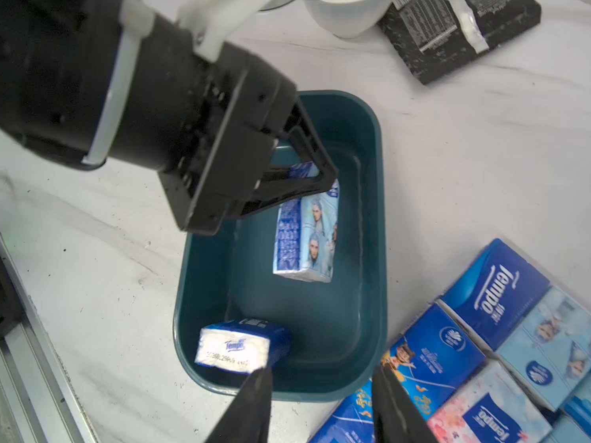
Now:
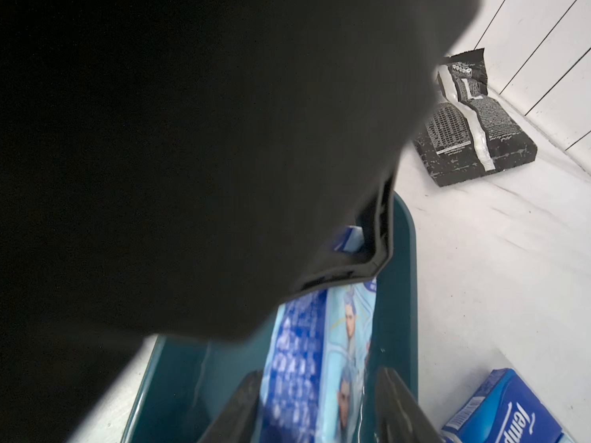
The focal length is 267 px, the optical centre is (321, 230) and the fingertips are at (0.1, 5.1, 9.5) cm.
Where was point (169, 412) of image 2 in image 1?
[208, 307]
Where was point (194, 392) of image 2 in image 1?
[228, 294]
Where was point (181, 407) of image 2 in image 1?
[218, 305]
